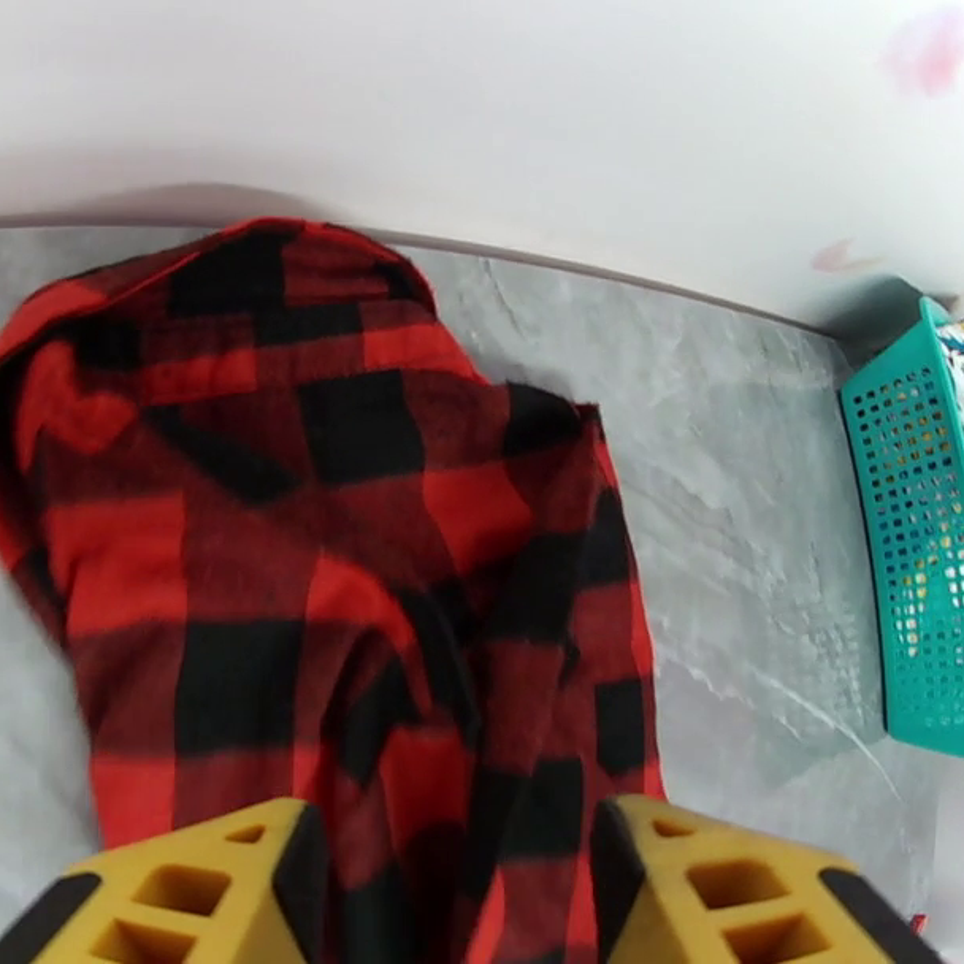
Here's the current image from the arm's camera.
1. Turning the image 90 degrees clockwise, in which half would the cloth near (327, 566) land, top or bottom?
top
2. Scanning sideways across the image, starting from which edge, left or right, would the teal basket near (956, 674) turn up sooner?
right
